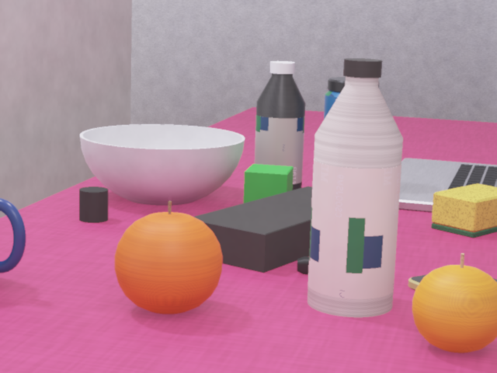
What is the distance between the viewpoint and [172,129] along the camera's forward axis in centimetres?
130.4

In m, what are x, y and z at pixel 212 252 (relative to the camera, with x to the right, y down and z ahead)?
(-0.028, 0.050, 0.782)

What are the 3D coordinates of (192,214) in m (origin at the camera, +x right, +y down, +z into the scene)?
(-0.062, 0.032, 1.144)

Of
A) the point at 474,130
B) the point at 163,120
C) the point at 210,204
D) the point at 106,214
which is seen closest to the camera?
the point at 106,214

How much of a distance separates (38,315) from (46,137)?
1080mm

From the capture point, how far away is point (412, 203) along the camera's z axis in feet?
3.931

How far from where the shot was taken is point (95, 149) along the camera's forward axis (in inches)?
45.18

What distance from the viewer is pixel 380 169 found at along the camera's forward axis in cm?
78.9

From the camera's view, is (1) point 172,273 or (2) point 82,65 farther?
(2) point 82,65

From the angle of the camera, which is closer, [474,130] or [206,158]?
[206,158]

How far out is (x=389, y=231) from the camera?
80.7cm

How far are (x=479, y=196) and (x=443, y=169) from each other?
32.6cm

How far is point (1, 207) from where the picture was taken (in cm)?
82.0

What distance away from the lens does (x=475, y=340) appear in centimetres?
71.4

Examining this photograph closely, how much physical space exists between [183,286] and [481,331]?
21.9 centimetres

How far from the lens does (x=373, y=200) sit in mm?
792

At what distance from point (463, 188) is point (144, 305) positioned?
1.586ft
